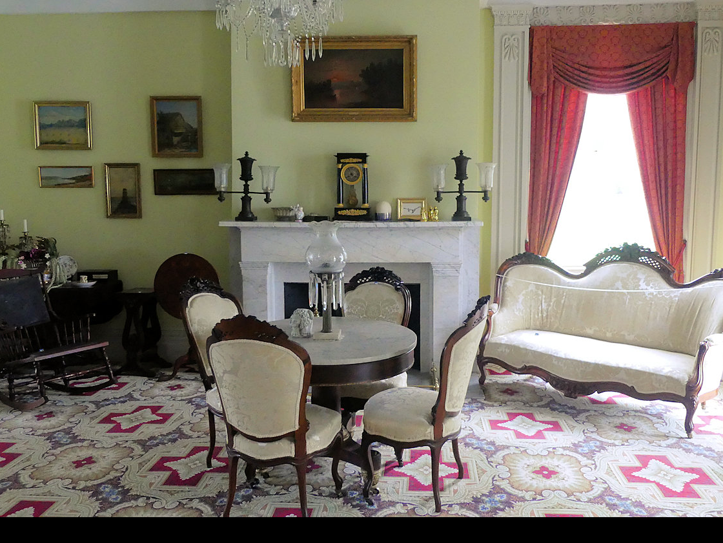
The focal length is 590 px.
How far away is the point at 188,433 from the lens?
4.04 m

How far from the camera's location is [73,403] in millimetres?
4671

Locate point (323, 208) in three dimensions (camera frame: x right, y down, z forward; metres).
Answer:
(-0.35, -0.58, 5.44)

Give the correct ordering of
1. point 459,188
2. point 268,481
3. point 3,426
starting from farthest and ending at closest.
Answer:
point 459,188
point 3,426
point 268,481

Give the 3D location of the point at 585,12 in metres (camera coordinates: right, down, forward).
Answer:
(2.03, -2.34, 5.34)

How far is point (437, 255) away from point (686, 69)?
2.74 m

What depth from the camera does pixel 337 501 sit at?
3.09 m

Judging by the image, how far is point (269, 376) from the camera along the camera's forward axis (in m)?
2.59

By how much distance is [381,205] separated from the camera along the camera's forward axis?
17.1 feet

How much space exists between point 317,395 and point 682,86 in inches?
169

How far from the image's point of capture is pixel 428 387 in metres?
5.07

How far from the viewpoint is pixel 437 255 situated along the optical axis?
5.26 m

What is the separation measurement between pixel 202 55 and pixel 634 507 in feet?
16.9

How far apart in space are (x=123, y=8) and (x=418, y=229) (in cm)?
354

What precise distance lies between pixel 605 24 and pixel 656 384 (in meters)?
3.27

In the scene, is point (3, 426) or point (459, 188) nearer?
point (3, 426)

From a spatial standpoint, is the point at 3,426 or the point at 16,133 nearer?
the point at 3,426

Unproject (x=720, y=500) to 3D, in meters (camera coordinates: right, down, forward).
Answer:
(1.88, 1.19, 3.07)

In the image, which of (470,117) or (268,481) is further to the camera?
(470,117)

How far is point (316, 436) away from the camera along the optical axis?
2.86 meters

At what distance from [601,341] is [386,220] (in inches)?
81.7

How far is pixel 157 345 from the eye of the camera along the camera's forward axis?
19.3ft

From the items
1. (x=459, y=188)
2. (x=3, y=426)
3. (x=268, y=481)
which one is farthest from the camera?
(x=459, y=188)
